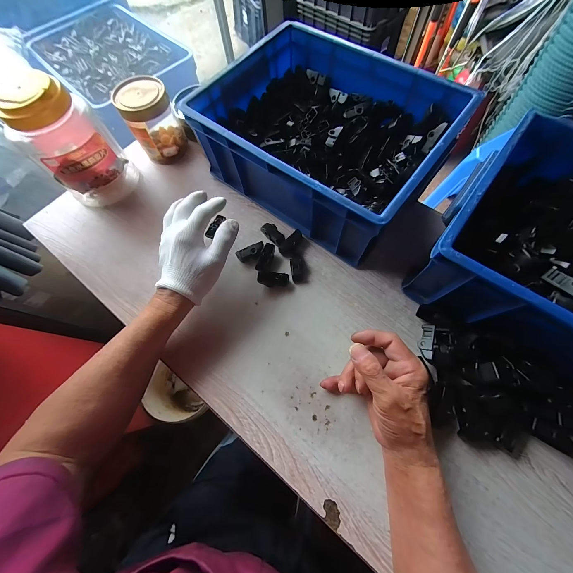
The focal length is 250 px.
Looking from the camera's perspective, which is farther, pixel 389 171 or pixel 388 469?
pixel 389 171

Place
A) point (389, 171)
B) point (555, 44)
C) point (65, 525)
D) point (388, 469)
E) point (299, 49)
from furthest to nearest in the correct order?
point (555, 44) > point (299, 49) > point (389, 171) > point (388, 469) > point (65, 525)

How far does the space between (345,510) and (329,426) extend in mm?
84

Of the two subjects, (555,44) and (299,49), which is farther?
(555,44)

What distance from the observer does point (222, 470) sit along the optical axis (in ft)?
1.38

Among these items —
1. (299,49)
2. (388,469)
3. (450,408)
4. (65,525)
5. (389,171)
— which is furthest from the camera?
(299,49)

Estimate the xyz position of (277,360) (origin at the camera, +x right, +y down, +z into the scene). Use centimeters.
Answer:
(-1.3, 10.3, 34.3)

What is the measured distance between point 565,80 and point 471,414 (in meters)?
1.21

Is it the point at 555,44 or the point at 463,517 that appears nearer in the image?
the point at 463,517

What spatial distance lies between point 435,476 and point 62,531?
32.5 centimetres

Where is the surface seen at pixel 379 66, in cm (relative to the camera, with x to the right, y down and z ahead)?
(14.2, -33.7, 37.6)

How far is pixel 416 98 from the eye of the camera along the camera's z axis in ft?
1.22

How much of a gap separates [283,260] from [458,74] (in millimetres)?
1399

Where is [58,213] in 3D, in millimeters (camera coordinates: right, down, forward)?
(-412, -132, 443)

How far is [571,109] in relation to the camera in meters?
0.85

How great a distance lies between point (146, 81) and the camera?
40.5 centimetres

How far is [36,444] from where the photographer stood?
9.58 inches

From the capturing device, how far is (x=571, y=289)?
0.26 m

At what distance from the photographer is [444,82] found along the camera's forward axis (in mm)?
343

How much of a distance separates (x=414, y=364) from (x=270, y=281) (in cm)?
22.0

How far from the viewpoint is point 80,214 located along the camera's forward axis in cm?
44.2

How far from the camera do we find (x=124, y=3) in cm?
107.5

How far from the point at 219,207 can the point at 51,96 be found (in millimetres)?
253
